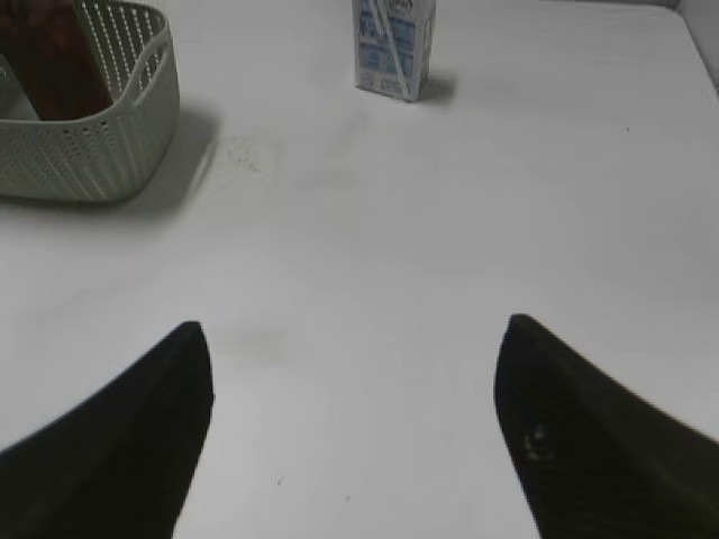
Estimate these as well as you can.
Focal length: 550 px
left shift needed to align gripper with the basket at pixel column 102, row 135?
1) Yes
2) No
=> 1)
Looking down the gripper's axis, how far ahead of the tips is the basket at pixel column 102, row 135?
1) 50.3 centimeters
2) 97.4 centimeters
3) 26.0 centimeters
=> 3)
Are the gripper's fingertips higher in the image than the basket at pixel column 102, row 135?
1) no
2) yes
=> 1)
